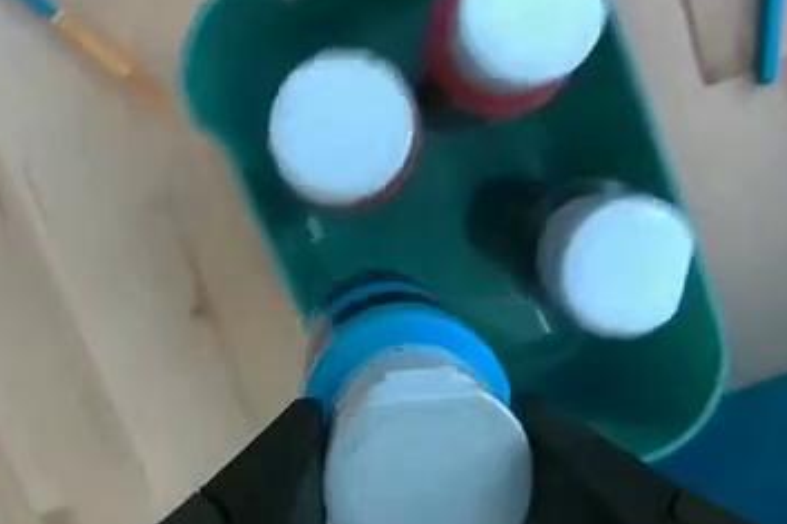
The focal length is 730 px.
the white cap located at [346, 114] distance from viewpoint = 13.5 cm
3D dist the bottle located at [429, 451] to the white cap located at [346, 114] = 7.1 cm
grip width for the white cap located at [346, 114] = 2.7 cm
